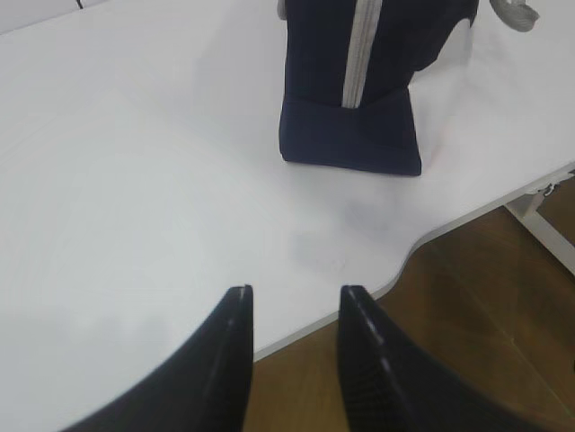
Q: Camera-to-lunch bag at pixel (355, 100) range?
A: 35.4 centimeters
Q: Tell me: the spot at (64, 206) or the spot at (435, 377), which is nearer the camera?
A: the spot at (435, 377)
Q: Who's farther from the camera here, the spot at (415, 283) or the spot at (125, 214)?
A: the spot at (415, 283)
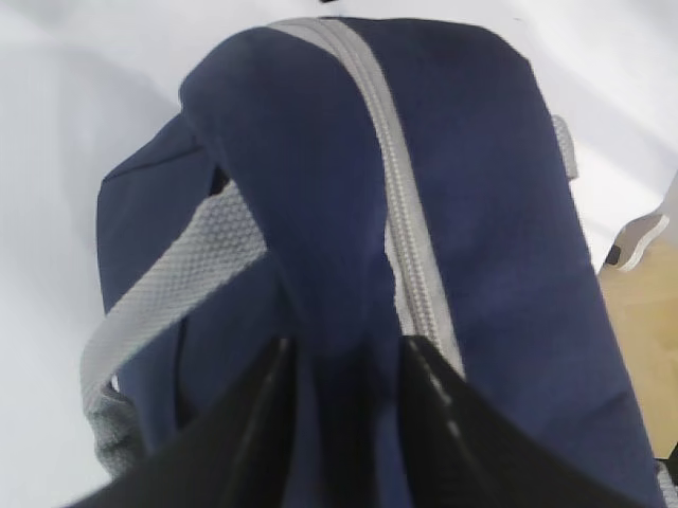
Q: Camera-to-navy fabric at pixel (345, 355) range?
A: 11.3 centimeters
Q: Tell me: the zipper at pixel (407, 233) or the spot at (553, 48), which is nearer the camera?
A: the zipper at pixel (407, 233)
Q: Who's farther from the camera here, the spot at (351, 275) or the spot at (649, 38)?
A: the spot at (649, 38)
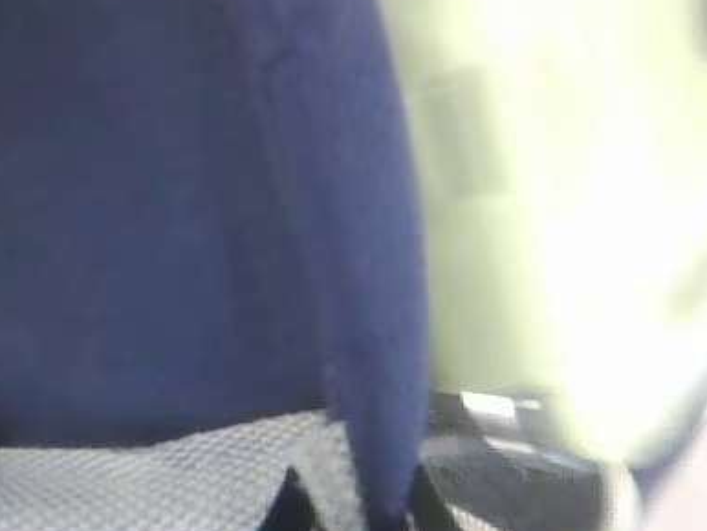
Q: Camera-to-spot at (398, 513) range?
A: 9.8 centimeters
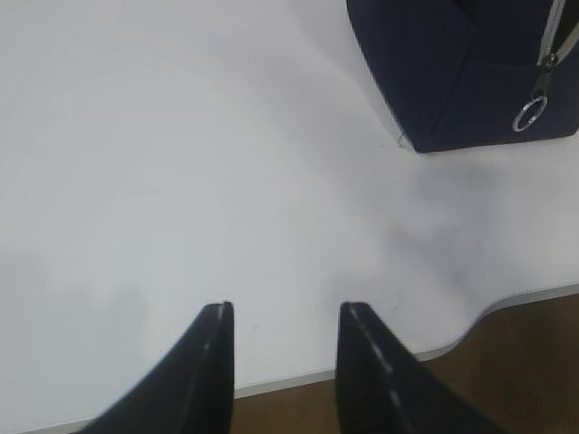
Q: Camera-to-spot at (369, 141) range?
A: 47.6 centimeters
